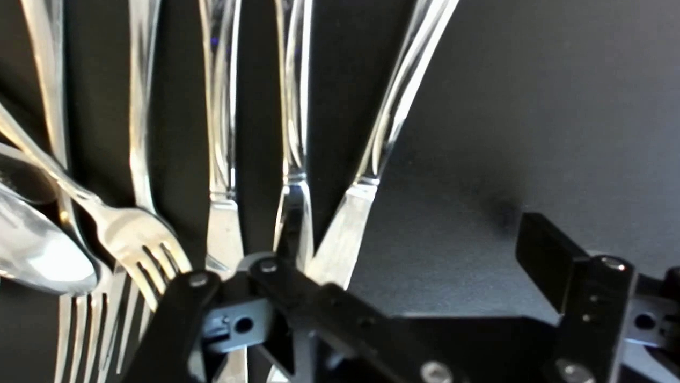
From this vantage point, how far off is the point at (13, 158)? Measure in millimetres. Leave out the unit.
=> 153
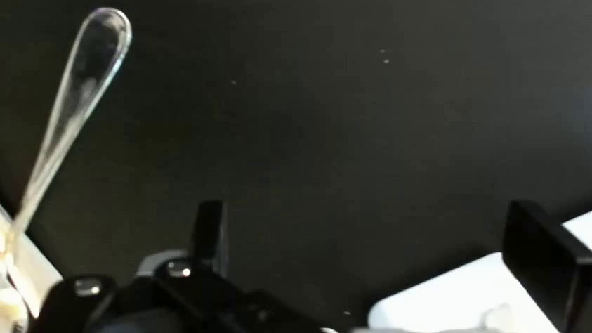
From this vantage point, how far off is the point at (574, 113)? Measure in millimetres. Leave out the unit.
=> 253
